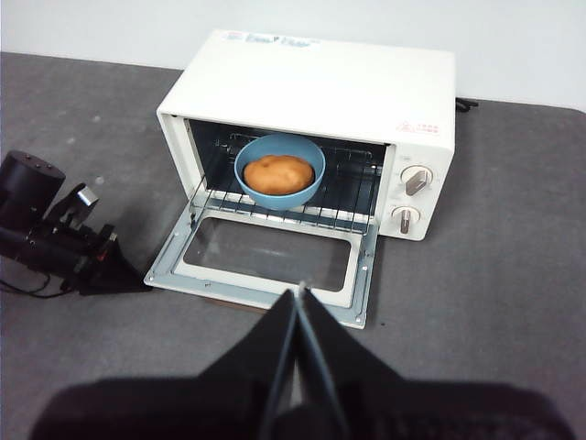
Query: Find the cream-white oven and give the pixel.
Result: (320, 82)
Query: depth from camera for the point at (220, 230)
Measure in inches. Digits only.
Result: 25.2
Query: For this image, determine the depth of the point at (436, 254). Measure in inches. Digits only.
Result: 24.2
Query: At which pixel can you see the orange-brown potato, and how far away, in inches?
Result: (279, 173), 20.7 inches
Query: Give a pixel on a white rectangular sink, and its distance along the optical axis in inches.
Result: No white rectangular sink in this image.
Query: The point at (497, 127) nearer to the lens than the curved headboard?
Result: Not in the image.
